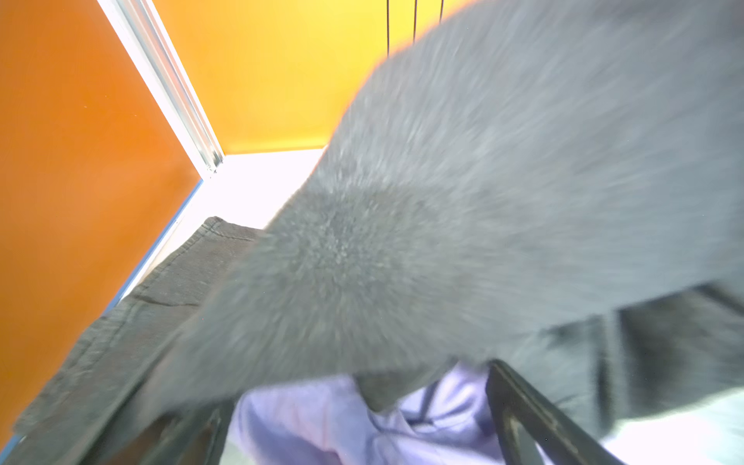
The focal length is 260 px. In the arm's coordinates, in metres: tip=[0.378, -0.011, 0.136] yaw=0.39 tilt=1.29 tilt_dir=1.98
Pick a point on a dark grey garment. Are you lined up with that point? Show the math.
Dark grey garment: at (122, 340)
Going straight down, the gripper lands at: (373, 443)
Error right in the image ≈ -0.226 m
Error up in the image ≈ 0.078 m
Image right, in the arm's axes = (cos(yaw), sin(yaw)) = (cos(0.39), sin(0.39)) = (0.925, 0.380)
Image up, in the arm's axes = (-sin(yaw), cos(yaw)) = (-0.380, 0.925)
Move = error right * image right + error up * image up = -0.226 * (0.925, 0.380) + 0.078 * (-0.380, 0.925) = (-0.239, -0.014) m
New position = tip + move = (0.378, -0.011) + (-0.239, -0.014) = (0.139, -0.025) m
Length of the move = sqrt((-0.239)^2 + (-0.014)^2) = 0.239 m
Lined up (within 0.02 m)? 0.239 >= 0.02, so no
